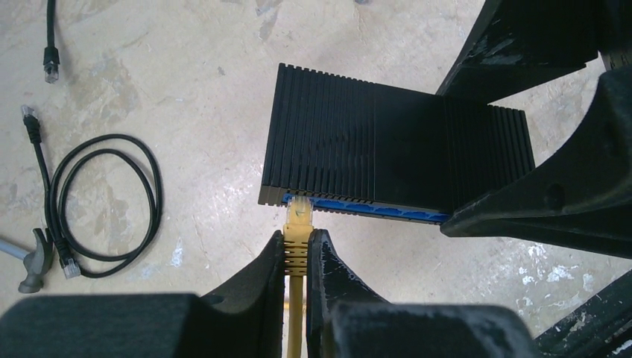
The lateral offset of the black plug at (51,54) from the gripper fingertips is 28.5 cm left.
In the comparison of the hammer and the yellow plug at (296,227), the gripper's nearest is the yellow plug.
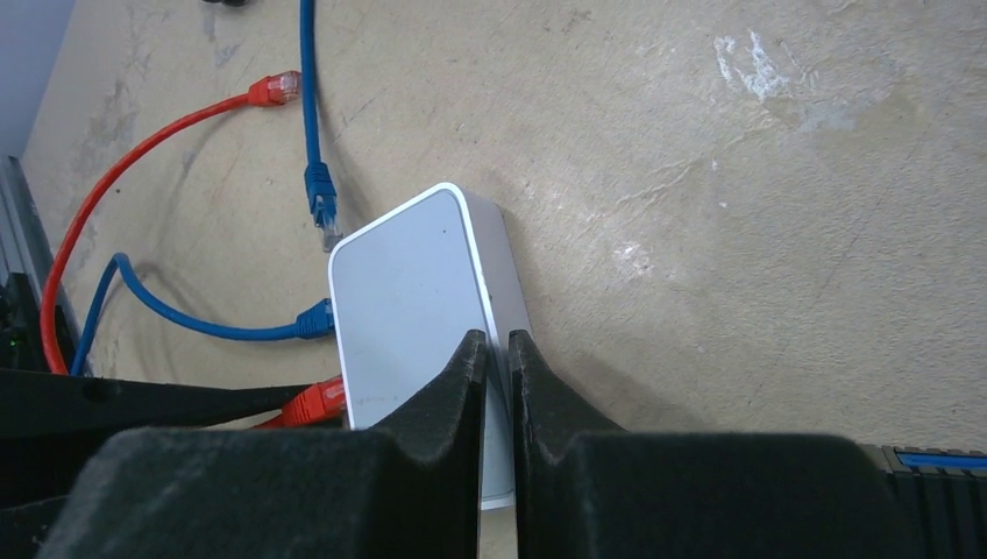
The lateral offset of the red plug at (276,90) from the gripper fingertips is 11.5 cm left.
